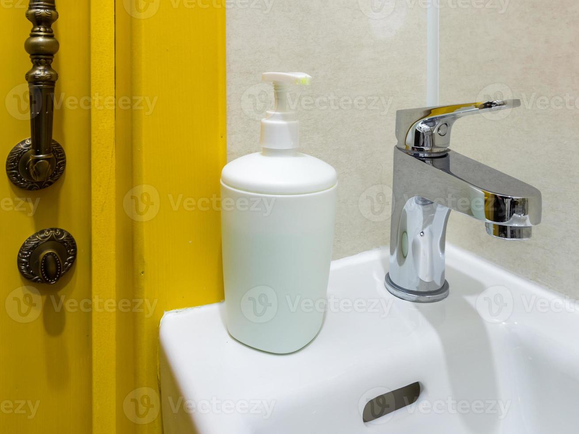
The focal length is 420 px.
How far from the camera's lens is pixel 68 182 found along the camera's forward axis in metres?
0.43

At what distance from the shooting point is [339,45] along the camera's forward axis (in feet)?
1.58

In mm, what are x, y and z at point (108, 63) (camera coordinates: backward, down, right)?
(-403, -146, -172)

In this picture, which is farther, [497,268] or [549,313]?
[497,268]

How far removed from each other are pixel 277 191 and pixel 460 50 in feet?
1.11

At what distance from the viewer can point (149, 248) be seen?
409 mm

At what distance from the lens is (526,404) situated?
43 cm

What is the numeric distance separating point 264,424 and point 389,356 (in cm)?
13

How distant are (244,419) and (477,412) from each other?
0.25 meters

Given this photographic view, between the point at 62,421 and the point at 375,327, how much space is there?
13.7 inches

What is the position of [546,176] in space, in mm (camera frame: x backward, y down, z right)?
(-449, -43, 273)

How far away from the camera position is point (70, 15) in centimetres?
40

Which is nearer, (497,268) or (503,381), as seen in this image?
(503,381)

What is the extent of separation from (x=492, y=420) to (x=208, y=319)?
1.00 feet

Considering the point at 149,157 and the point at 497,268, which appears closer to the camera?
the point at 149,157

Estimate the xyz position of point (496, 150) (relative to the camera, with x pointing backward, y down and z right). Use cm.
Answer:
(-50, -8, 24)

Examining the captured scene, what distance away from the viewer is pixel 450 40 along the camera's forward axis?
529mm

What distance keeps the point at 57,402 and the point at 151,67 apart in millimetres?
362

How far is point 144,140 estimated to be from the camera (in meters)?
0.39

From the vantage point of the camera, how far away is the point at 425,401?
0.42 metres

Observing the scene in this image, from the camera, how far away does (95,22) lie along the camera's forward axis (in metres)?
0.39

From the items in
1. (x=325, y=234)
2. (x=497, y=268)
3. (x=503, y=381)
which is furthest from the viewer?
(x=497, y=268)

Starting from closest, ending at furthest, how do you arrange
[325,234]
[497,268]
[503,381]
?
[325,234] → [503,381] → [497,268]
